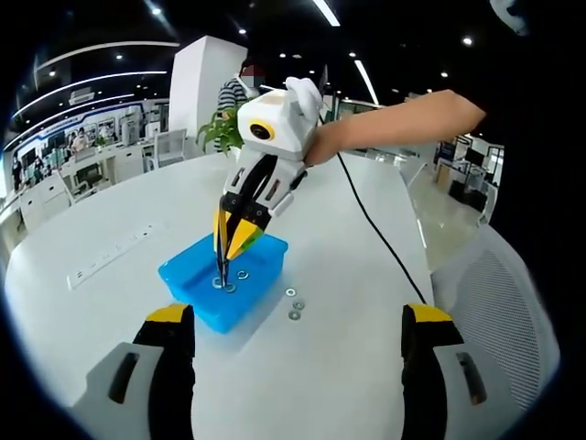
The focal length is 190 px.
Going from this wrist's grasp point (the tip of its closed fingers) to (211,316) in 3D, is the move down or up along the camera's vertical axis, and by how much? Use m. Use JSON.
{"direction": "down", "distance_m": 0.042}

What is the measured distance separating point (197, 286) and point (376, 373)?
0.277 m

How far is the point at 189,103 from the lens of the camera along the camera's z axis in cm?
239.5

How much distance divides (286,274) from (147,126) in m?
3.586

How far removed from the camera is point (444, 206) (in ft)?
10.506

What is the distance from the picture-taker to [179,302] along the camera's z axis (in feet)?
0.735

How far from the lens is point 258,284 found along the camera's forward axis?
0.246m

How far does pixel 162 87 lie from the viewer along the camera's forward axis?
11.239ft

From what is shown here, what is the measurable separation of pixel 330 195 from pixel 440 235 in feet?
7.933

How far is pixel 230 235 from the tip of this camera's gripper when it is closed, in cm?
12.5

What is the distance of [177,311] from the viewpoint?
8.2cm

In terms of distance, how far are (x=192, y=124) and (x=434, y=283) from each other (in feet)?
11.210

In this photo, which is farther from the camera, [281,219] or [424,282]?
[281,219]

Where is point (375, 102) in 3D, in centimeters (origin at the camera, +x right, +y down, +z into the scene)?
(235.9, -349.7, 459.7)

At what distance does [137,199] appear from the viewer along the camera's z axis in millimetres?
490

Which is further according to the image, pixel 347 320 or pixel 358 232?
pixel 358 232

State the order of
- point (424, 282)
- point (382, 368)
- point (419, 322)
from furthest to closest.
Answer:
point (424, 282)
point (382, 368)
point (419, 322)

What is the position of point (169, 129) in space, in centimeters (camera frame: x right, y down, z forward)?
(-240.3, -172.2, 279.8)

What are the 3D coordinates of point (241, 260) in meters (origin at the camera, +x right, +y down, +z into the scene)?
(-0.096, 0.070, 0.322)

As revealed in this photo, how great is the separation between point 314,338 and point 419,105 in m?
0.338

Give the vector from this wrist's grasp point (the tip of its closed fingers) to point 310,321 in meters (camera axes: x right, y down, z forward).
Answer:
(0.016, 0.077, 0.118)

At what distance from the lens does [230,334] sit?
20.1cm

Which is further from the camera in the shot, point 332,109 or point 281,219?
point 332,109

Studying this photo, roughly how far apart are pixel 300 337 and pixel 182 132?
2.594 meters

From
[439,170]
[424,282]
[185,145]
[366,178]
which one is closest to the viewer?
[424,282]

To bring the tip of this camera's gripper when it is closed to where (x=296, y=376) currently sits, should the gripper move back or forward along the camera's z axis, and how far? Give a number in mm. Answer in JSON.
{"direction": "forward", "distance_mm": 46}

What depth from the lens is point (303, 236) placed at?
0.415m
